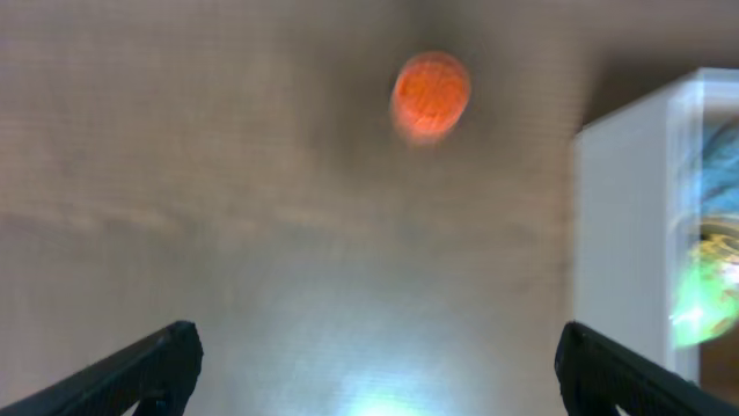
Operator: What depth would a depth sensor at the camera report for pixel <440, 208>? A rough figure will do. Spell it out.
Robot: eleven inches
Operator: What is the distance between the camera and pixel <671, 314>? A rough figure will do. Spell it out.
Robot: seven inches
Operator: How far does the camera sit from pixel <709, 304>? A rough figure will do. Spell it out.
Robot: eight inches
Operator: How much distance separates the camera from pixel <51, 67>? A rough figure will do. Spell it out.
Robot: twelve inches
